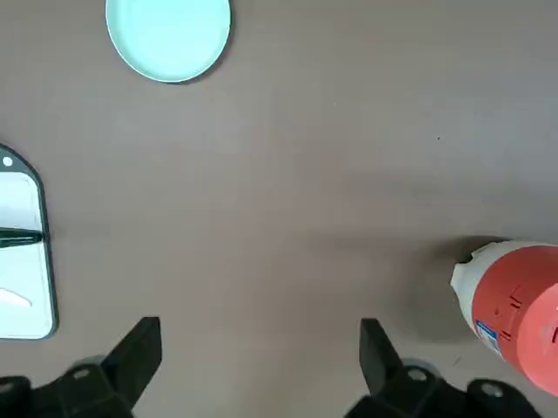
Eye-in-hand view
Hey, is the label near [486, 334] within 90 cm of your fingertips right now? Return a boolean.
true
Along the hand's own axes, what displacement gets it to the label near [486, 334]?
right by 28.6 cm, down by 15.3 cm and forward by 29.1 cm
